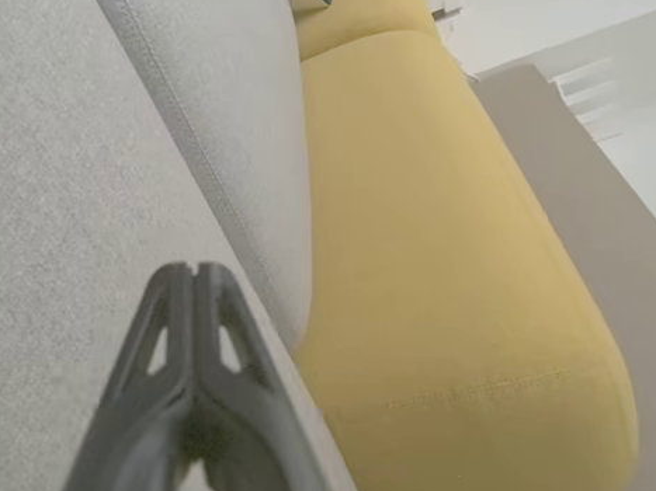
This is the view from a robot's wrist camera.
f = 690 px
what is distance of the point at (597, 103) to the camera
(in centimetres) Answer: 203 cm.
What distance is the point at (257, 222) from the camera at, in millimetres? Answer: 736 mm.
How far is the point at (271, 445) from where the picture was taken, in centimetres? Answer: 7 cm.
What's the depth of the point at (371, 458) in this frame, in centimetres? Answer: 85 cm.
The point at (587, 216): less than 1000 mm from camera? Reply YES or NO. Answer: NO.
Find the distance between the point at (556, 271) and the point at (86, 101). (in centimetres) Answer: 76 cm.
